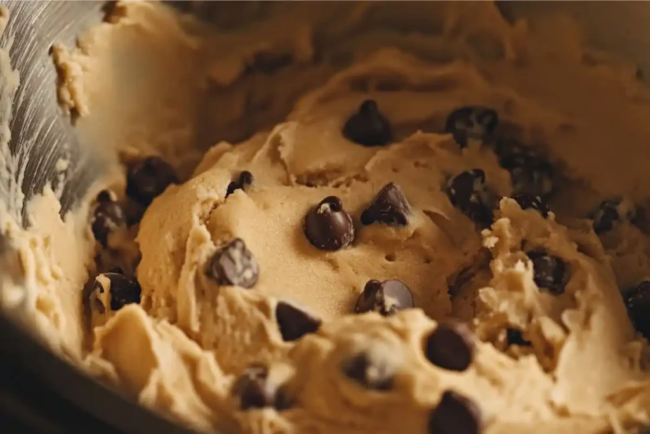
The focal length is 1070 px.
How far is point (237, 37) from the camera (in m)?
0.252
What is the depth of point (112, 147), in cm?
23.6
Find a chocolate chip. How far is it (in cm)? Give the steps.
Position in the image: (384, 297)
Opposite edges: (357, 300), (411, 295)
Size in pixels = √((411 - 357)² + (300 - 295)²) = 54 px
Actual size ≈ 1.1 cm
Depth = focal length × actual size / size in pixels = 1070 × 1.1 / 54 = 21.8 cm
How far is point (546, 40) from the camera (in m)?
0.246
